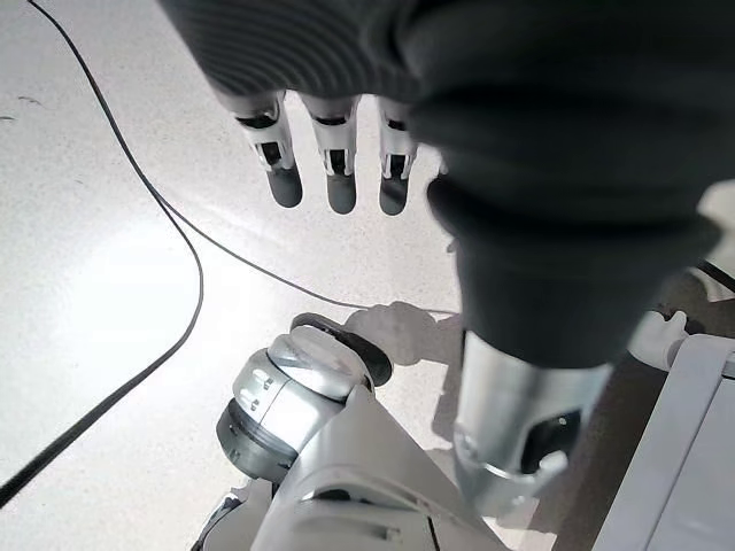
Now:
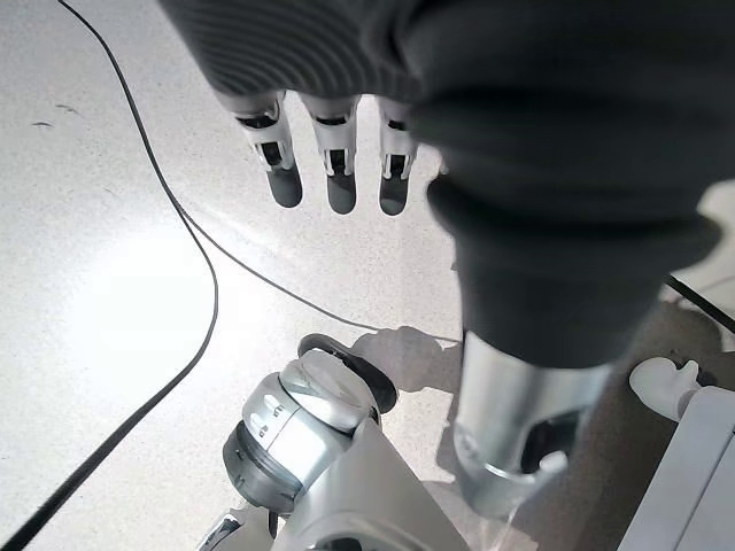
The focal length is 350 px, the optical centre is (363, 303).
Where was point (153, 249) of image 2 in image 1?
[132, 239]
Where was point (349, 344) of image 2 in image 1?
[341, 322]
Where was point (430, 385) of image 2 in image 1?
[425, 357]
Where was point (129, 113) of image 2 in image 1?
[94, 100]
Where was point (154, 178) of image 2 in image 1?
[126, 166]
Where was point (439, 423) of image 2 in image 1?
[435, 391]
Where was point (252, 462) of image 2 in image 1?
[245, 435]
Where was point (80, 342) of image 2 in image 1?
[68, 339]
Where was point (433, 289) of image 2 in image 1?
[421, 260]
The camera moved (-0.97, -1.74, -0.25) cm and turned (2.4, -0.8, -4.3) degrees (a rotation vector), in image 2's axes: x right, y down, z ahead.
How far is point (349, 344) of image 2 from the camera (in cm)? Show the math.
Same point in image 1: (341, 322)
Lens distortion: small
With the camera's turn undone = (341, 322) rotated by (-2.4, 0.8, 4.3) degrees = (344, 335)
Disparity in y = 335 - 344 = -9 px, too small to triangulate
Estimated depth ≈ 63.2 cm
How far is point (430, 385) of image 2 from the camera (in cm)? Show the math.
Same point in image 1: (425, 357)
Lens distortion: small
With the camera's turn undone = (425, 357) rotated by (-2.4, 0.8, 4.3) degrees = (426, 377)
Disparity in y = 377 - 385 = -8 px, too small to triangulate
Estimated depth ≈ 64.3 cm
